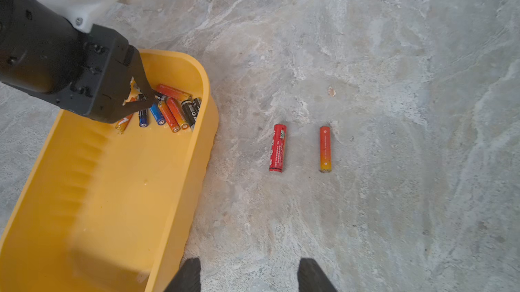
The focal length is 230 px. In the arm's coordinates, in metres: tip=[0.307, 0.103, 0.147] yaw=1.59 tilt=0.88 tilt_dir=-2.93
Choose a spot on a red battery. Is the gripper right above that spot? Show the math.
Red battery: at (280, 128)
Going straight down, the gripper lands at: (283, 252)
Offset right in the picture ≈ 0.004 m
Offset up in the picture ≈ 0.112 m
Picture right, in the arm's axes = (cos(yaw), sin(yaw)) = (cos(1.59), sin(1.59)) = (-0.019, 1.000)
Picture up, in the arm's axes = (-sin(yaw), cos(yaw)) = (-1.000, -0.019)
Move = offset right * picture right + offset up * picture up = 0.004 * (-0.019, 1.000) + 0.112 * (-1.000, -0.019) = (-0.112, 0.002) m
Target = tip + move = (0.307, 0.103) + (-0.112, 0.002) = (0.195, 0.105) m
Length of the move = sqrt((-0.112)^2 + 0.002^2) = 0.112 m
Lined up (within 0.02 m)? 0.112 >= 0.02, so no
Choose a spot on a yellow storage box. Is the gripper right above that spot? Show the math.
Yellow storage box: at (92, 243)
Going straight down, the gripper lands at: (283, 252)
Offset right in the picture ≈ -0.218 m
Offset up in the picture ≈ 0.006 m
Picture right, in the arm's axes = (cos(yaw), sin(yaw)) = (cos(1.59), sin(1.59)) = (-0.019, 1.000)
Picture up, in the arm's axes = (-sin(yaw), cos(yaw)) = (-1.000, -0.019)
Move = offset right * picture right + offset up * picture up = -0.218 * (-0.019, 1.000) + 0.006 * (-1.000, -0.019) = (-0.002, -0.218) m
Target = tip + move = (0.307, 0.103) + (-0.002, -0.218) = (0.305, -0.115) m
Length of the move = sqrt((-0.002)^2 + (-0.218)^2) = 0.218 m
Lined up (within 0.02 m)? 0.218 >= 0.02, so no
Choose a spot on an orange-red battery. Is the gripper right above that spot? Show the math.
Orange-red battery: at (170, 120)
Going straight down, the gripper lands at: (283, 252)
Offset right in the picture ≈ -0.128 m
Offset up in the picture ≈ 0.135 m
Picture right, in the arm's axes = (cos(yaw), sin(yaw)) = (cos(1.59), sin(1.59)) = (-0.019, 1.000)
Picture up, in the arm's axes = (-sin(yaw), cos(yaw)) = (-1.000, -0.019)
Move = offset right * picture right + offset up * picture up = -0.128 * (-0.019, 1.000) + 0.135 * (-1.000, -0.019) = (-0.133, -0.131) m
Target = tip + move = (0.307, 0.103) + (-0.133, -0.131) = (0.174, -0.028) m
Length of the move = sqrt((-0.133)^2 + (-0.131)^2) = 0.187 m
Lined up (within 0.02 m)? 0.187 >= 0.02, so no
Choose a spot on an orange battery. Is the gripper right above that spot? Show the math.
Orange battery: at (326, 152)
Going straight down, the gripper lands at: (283, 252)
Offset right in the picture ≈ 0.049 m
Offset up in the picture ≈ 0.086 m
Picture right, in the arm's axes = (cos(yaw), sin(yaw)) = (cos(1.59), sin(1.59)) = (-0.019, 1.000)
Picture up, in the arm's axes = (-sin(yaw), cos(yaw)) = (-1.000, -0.019)
Move = offset right * picture right + offset up * picture up = 0.049 * (-0.019, 1.000) + 0.086 * (-1.000, -0.019) = (-0.087, 0.047) m
Target = tip + move = (0.307, 0.103) + (-0.087, 0.047) = (0.220, 0.150) m
Length of the move = sqrt((-0.087)^2 + 0.047^2) = 0.099 m
Lined up (within 0.02 m)? 0.099 >= 0.02, so no
